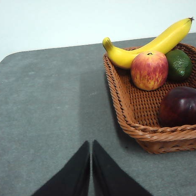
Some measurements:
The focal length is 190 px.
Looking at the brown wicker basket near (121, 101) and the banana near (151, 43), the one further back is the banana.
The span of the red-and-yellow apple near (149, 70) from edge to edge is 0.067 meters.
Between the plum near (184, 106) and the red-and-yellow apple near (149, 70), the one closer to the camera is the plum.
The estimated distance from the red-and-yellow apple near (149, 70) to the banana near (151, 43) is 0.097 meters.
